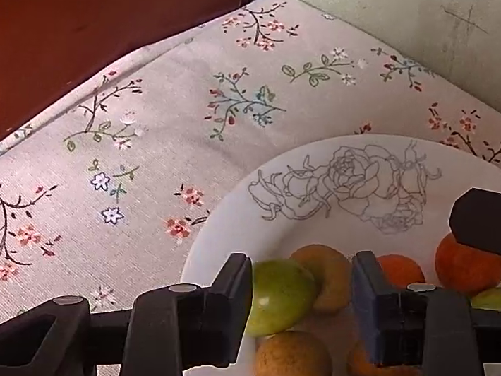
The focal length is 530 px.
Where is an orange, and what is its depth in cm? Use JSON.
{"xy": [469, 270], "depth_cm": 21.2}
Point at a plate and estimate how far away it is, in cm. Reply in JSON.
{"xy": [382, 194], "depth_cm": 25.7}
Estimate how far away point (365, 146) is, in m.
0.268
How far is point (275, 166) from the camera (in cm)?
24.8
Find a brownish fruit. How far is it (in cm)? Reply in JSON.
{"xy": [293, 362], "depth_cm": 17.1}
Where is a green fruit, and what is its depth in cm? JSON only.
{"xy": [285, 292], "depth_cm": 18.0}
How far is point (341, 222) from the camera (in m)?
0.243
